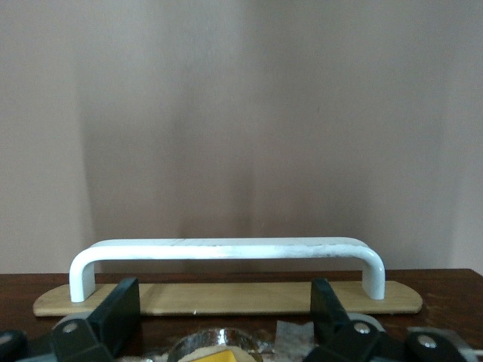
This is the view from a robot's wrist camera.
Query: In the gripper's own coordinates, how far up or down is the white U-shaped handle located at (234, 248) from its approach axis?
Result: up by 0.024 m
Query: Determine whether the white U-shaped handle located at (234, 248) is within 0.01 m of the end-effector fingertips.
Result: no
